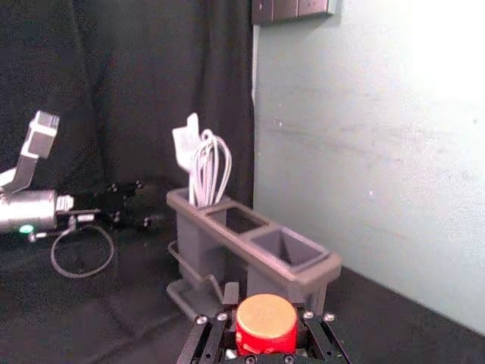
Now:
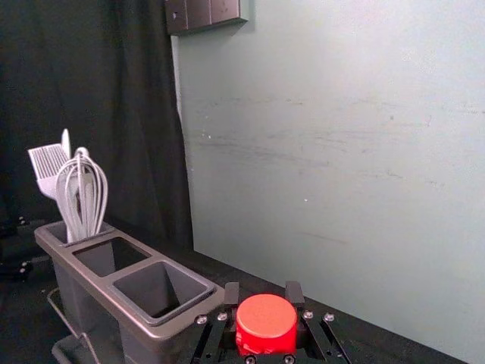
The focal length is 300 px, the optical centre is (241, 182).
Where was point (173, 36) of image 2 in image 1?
[255, 26]
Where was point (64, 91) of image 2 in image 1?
[156, 73]
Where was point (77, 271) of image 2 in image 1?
[216, 228]
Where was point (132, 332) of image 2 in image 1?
[271, 275]
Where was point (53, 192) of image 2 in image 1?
[187, 165]
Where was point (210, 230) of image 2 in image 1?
[270, 211]
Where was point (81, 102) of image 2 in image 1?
[169, 84]
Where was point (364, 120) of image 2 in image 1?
[444, 121]
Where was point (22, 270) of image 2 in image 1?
[145, 224]
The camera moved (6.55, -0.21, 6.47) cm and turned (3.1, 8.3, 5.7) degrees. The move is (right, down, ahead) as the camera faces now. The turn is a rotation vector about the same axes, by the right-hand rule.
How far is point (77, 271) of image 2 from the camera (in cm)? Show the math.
In image 1: (216, 228)
Lens distortion: small
Corrected for the turn = (216, 228) rotated by (-3.1, -8.3, -5.7) degrees = (177, 251)
Parallax in x = 177 - 77 = 100 px
Pixels from centre = 177 - 241 = -64 px
Depth = (focal length * move right - pixels from centre * move ahead) / parallax = (300 * 6.55 - (-64) * 6.47) / 100 = (1965 - (-414.08)) / 100 = 2379.08 / 100 = 23.8 cm
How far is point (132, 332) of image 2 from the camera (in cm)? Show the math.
In image 1: (271, 275)
Lens distortion: small
Corrected for the turn = (271, 275) rotated by (-3.1, -8.3, -5.7) degrees = (238, 291)
Parallax in x = 238 - 132 = 106 px
Pixels from centre = 238 - 241 = -3 px
Depth = (focal length * move right - pixels from centre * move ahead) / parallax = (300 * 6.55 - (-3) * 6.47) / 106 = (1965 - (-19.41)) / 106 = 1984.41 / 106 = 18.7 cm
